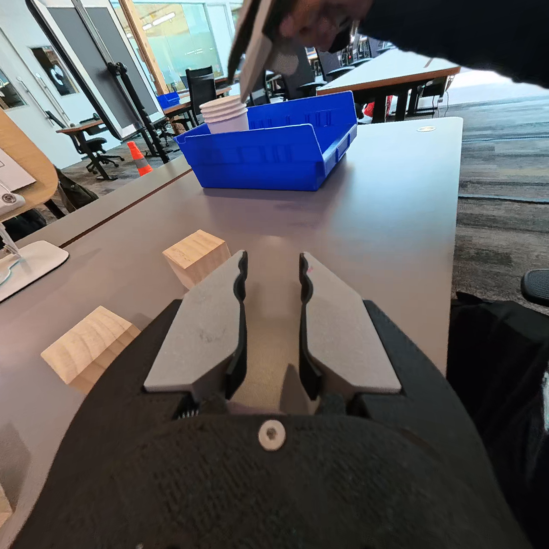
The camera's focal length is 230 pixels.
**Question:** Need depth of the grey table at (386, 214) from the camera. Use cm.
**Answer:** The grey table at (386, 214) sits about 30 cm away.

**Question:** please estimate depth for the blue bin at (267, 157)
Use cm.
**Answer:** 38 cm, roughly.

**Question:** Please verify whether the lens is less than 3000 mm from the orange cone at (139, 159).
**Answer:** yes

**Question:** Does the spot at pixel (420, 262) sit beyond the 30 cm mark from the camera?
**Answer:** no

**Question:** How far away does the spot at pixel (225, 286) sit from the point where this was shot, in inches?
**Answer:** About 4 in from the camera.

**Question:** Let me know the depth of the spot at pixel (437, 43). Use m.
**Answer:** 0.26 m from the camera.

